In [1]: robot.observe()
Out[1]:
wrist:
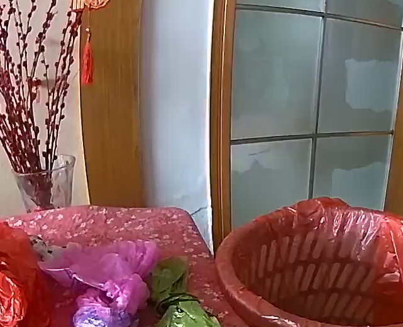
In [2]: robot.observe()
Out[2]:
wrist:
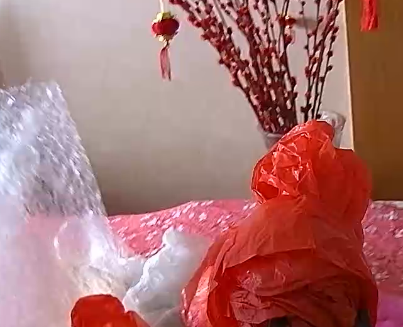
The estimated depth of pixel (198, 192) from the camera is 1.07 m.
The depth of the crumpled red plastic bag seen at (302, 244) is 0.11 m.
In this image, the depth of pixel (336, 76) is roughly 0.81 m.
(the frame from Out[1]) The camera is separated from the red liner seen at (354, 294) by 0.51 m.
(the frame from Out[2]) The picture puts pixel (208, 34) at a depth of 0.53 m.
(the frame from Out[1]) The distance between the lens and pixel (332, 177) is 1.65 m.
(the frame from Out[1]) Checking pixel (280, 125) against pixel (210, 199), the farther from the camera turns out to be pixel (280, 125).
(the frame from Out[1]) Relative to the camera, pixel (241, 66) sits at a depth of 1.41 m.
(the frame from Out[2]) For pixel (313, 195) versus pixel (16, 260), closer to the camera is pixel (313, 195).
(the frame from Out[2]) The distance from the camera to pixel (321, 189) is 0.14 m.
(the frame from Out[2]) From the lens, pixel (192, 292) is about 0.26 m away.
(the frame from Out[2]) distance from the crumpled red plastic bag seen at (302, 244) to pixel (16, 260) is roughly 0.21 m
